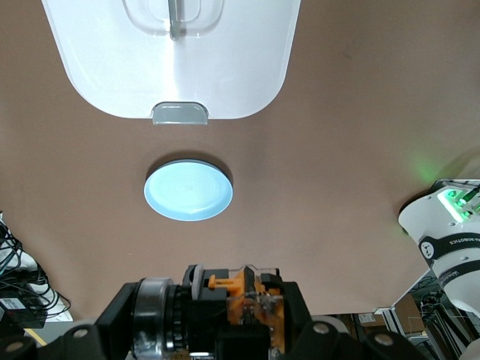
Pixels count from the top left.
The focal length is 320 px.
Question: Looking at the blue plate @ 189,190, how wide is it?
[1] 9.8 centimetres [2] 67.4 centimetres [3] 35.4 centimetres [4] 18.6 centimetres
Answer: [4]

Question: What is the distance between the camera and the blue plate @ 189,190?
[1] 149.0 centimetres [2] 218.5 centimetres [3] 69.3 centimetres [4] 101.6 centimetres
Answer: [3]

